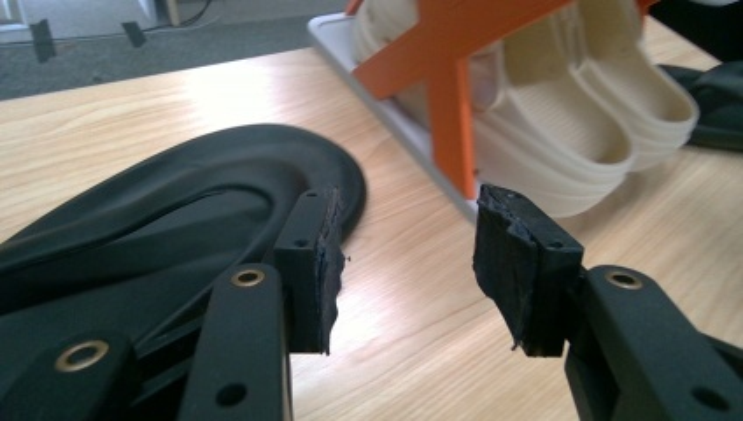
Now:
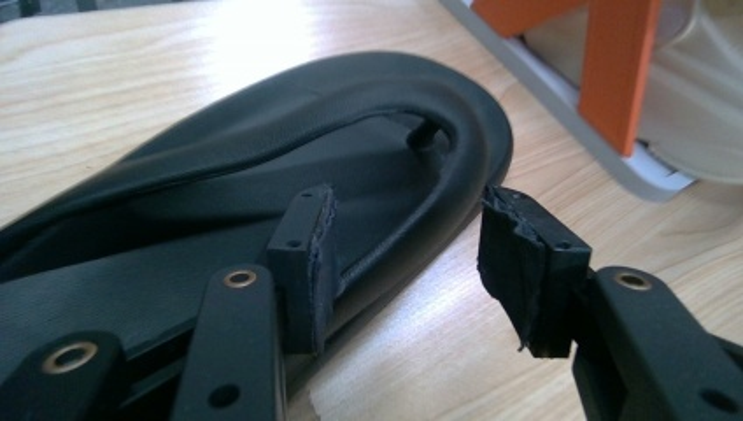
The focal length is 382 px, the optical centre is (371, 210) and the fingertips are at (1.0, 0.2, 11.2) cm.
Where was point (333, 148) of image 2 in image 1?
[197, 214]
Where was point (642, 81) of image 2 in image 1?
[467, 133]
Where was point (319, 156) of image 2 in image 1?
[184, 222]
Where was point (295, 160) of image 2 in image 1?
[164, 226]
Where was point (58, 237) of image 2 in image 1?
out of view
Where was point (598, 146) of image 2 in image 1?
[451, 190]
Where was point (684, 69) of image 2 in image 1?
[501, 128]
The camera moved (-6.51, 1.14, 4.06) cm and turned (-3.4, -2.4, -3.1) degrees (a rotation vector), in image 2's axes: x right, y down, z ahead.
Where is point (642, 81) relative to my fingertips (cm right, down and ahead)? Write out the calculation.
Same point in image 1: (467, 133)
Lens distortion: small
Without the rotation = (467, 133) rotated by (3.4, 2.4, 3.1) degrees = (490, 114)
Parallax in x = 490 - 642 = -152 px
Pixels from centre = 490 - 371 = 119 px
Depth = (focal length * move right - pixels from centre * move ahead) / parallax = (382 * (-6.51) - 119 * 4.06) / (-152) = (-2486.82 - 483.14) / (-152) = -2969.96 / (-152) = 19.5 cm
Right of the camera: about 14.0 cm
Down from the camera: about -6.7 cm
From the fingertips = (right, down, depth) - fingertips = (14.0, -6.7, 19.5) - (1.0, 0.2, 11.2) = (13.0, -6.9, 8.3) cm
Would closing now pinch that exact spot? no
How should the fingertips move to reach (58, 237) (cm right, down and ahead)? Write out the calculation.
Same point in image 1: out of view, so can't triangulate
Depth: about 12.6 cm
Right of the camera: about -10.5 cm
Down from the camera: about 0.9 cm
From the fingertips = (right, down, depth) - fingertips = (-10.5, 0.9, 12.6) - (1.0, 0.2, 11.2) = (-11.5, 0.7, 1.4) cm
Would closing now pinch that exact spot? no
